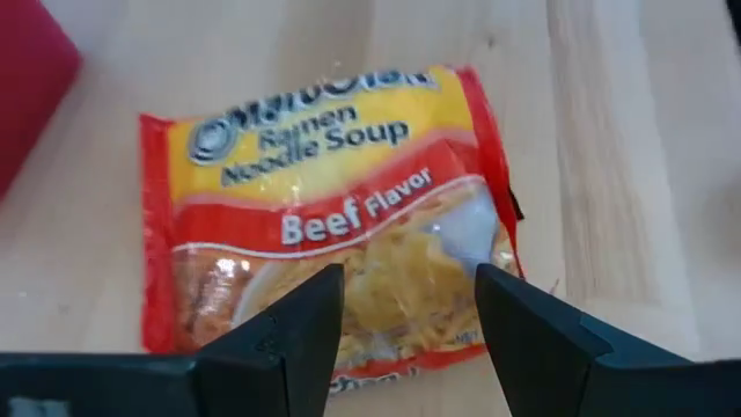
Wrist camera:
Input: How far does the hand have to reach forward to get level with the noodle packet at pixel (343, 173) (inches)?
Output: 1.0in more.
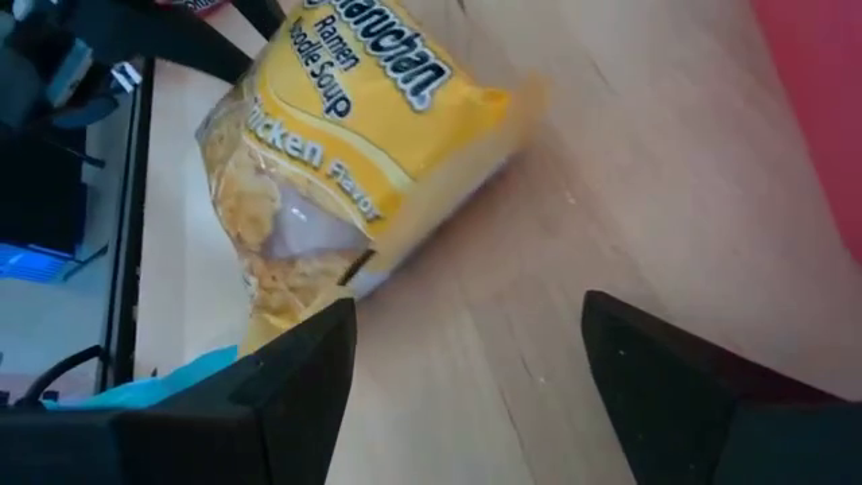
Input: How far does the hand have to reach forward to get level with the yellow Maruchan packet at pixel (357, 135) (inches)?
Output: 1.0in more.
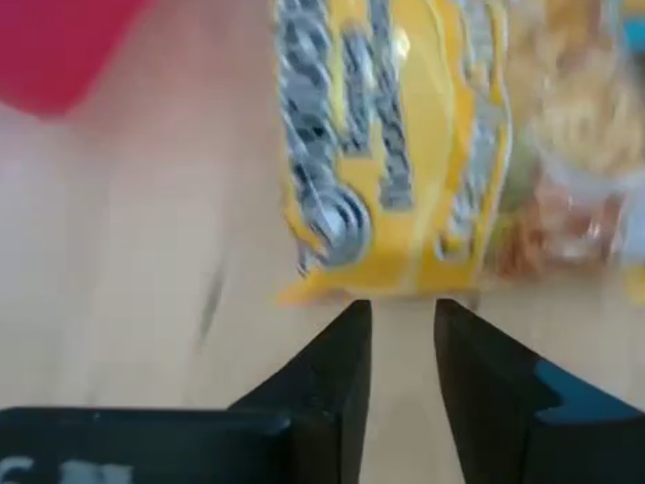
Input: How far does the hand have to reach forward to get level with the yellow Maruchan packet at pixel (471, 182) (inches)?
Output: 0.8in more.
